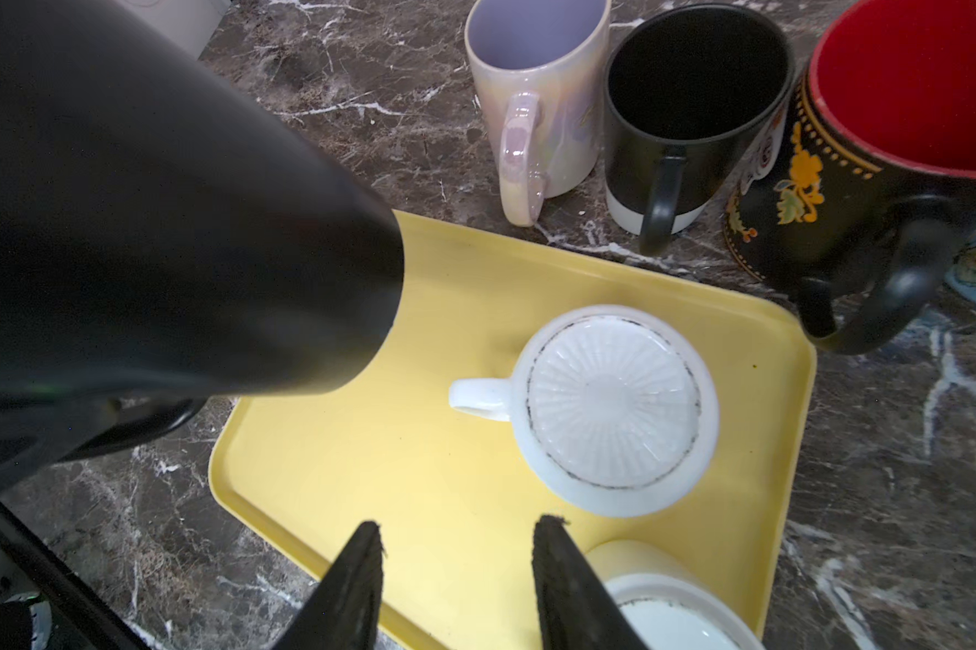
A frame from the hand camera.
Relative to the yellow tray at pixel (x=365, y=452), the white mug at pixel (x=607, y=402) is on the right in the image.
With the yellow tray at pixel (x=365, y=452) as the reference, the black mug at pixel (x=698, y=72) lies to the right in the picture.
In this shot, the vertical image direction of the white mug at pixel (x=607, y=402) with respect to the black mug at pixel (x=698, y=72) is down.
